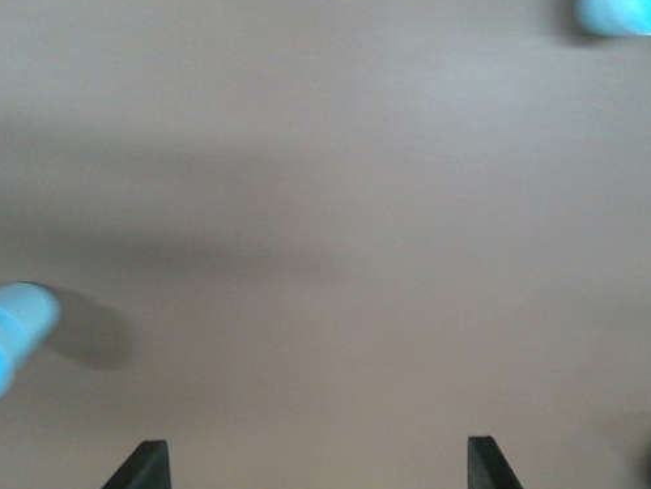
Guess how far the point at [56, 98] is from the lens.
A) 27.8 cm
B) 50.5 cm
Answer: B) 50.5 cm
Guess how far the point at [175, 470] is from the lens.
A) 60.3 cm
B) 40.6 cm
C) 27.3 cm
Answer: A) 60.3 cm
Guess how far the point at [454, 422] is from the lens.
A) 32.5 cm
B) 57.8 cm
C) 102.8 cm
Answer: B) 57.8 cm
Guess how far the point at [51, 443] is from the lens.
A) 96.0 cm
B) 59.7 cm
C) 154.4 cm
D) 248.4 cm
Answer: B) 59.7 cm
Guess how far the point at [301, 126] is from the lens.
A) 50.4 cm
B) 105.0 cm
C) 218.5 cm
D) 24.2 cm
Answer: A) 50.4 cm
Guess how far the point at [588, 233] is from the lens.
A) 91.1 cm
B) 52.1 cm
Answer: B) 52.1 cm
